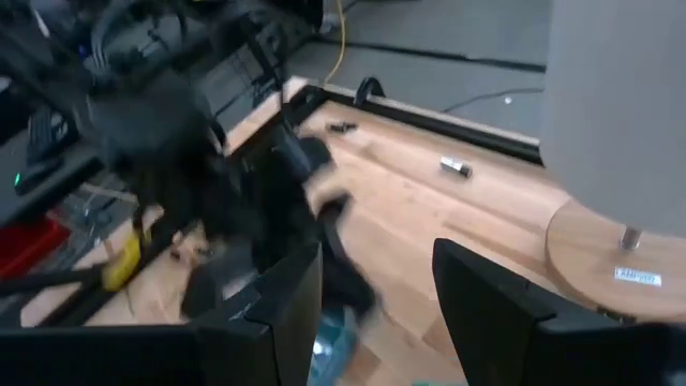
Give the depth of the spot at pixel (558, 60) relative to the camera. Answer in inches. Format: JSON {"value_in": 7.9}
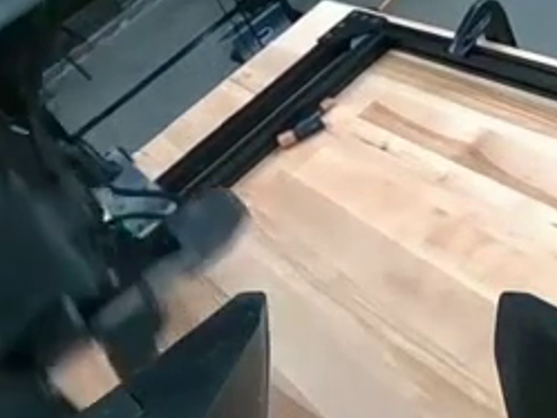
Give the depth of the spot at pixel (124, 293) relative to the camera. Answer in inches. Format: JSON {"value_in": 11.9}
